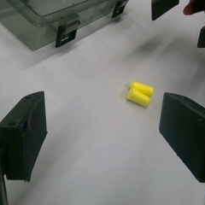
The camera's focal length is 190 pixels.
What's the camera's distance to the plugs at pixel (139,93), in millimeters? Digits only. -> 194
Can you tell how far point (42,78) is from the camera, in millimeters? Digits only. -> 167
From the camera, how far is point (43,149), in millimeters? Digits only. -> 135
does point (0,50) exceed 210 mm in distance from the camera -> nope
